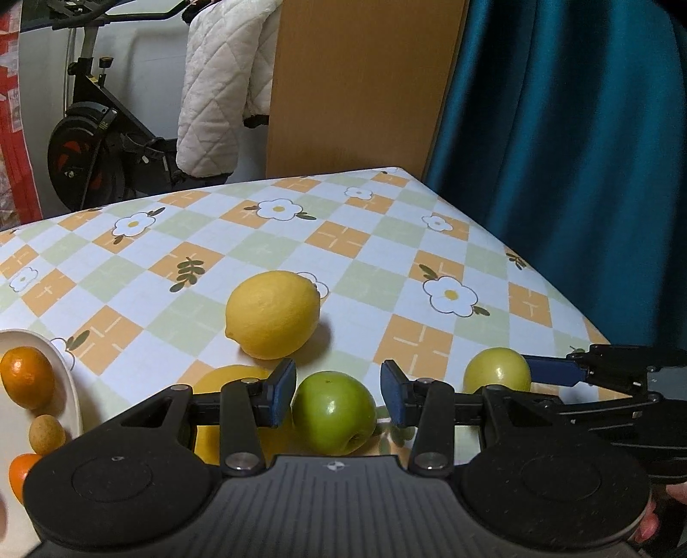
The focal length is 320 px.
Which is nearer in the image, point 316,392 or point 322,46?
point 316,392

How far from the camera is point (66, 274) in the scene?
0.800 ft

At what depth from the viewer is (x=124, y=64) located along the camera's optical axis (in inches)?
33.49

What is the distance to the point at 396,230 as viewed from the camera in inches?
14.64

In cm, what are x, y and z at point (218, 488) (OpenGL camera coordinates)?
(-2.3, -3.9, -5.1)

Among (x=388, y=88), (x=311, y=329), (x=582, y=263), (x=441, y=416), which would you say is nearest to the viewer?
(x=441, y=416)

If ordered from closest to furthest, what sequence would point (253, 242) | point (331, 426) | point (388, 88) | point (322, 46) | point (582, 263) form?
point (331, 426) → point (253, 242) → point (582, 263) → point (322, 46) → point (388, 88)

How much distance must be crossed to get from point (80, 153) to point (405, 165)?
1.14 meters

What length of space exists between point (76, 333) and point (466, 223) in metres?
0.47

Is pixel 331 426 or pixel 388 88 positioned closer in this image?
pixel 331 426

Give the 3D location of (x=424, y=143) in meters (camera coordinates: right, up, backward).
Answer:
(0.166, 0.278, -0.543)

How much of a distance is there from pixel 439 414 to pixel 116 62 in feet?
5.13

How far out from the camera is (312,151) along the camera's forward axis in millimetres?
571

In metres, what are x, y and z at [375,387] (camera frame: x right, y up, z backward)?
(0.027, -0.066, -0.212)

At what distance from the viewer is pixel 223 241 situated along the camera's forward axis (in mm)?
314

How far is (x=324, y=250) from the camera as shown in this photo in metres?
0.32

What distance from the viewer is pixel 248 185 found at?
0.42 metres

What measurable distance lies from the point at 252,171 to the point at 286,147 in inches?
21.17

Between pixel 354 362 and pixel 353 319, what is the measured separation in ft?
0.14

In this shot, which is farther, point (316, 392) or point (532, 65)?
point (532, 65)

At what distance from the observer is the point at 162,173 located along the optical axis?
2.883 feet

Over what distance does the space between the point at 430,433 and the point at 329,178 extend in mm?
450

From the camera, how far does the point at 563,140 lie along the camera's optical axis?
0.35m
